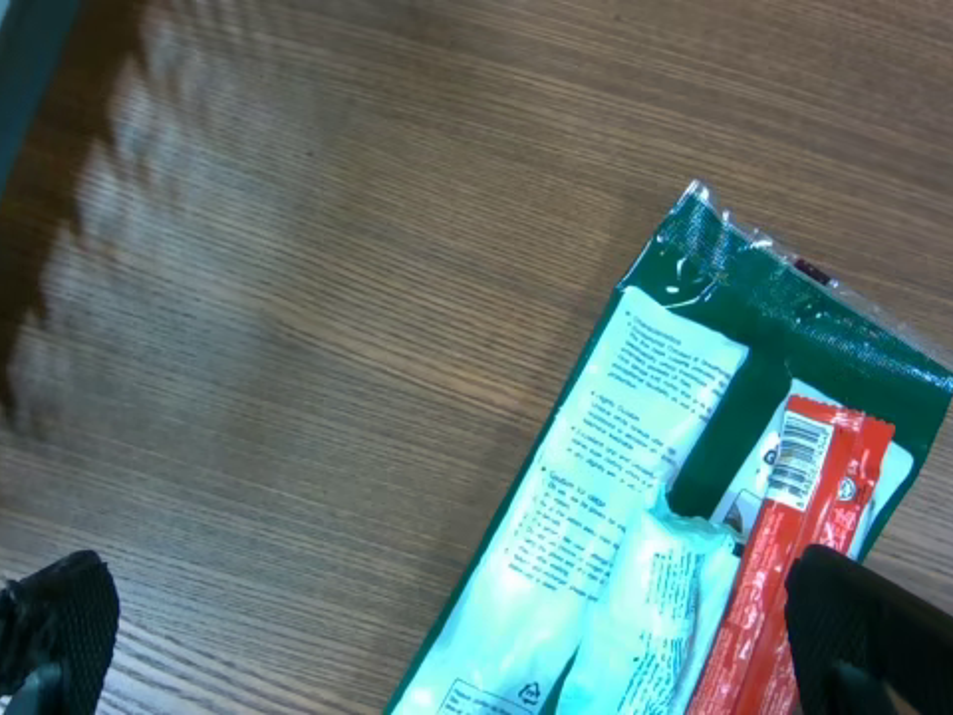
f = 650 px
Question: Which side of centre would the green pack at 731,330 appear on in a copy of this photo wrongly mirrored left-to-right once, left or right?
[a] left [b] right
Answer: [a]

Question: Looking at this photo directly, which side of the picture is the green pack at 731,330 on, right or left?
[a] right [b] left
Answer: [a]

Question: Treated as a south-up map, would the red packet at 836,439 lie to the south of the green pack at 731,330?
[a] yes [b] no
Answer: [b]

